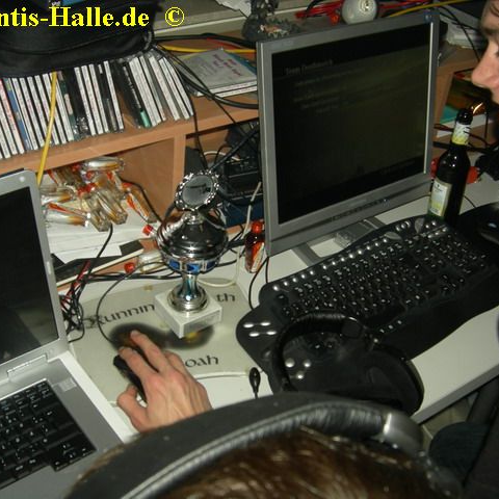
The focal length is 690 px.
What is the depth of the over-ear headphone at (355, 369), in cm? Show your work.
Edge pixels: (269, 356), (423, 384)
Physical size across the line of sight ≈ 22.1 cm
Apparent size = √((423 − 269)² + (384 − 356)²) = 157 px
Depth = focal length × physical size / apparent size = 690 × 22.1 / 157 = 97.1 cm
